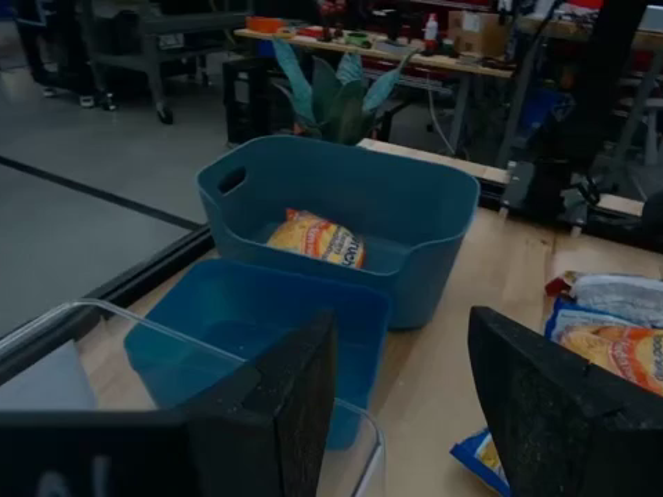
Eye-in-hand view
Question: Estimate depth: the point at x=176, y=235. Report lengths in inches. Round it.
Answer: Around 95 in.

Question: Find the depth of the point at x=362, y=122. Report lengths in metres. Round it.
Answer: 0.57 m from the camera.

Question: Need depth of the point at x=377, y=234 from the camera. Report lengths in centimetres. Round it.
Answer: That's 60 cm.

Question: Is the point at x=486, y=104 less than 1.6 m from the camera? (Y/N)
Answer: N

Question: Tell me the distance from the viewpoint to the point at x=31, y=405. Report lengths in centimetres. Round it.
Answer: 36 cm from the camera.

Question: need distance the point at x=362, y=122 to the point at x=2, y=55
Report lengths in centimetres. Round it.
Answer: They're about 516 cm apart.

